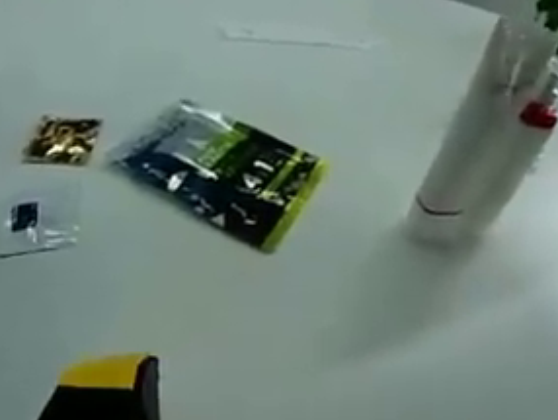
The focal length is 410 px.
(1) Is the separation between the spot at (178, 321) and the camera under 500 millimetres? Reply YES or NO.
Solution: YES
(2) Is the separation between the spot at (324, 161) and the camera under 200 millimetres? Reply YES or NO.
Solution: NO
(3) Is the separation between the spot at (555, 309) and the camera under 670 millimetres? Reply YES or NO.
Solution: YES
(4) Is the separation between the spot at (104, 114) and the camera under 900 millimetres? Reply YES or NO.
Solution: YES
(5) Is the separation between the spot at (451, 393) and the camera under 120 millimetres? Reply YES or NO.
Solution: NO
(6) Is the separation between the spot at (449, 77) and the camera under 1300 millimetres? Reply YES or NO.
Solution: YES
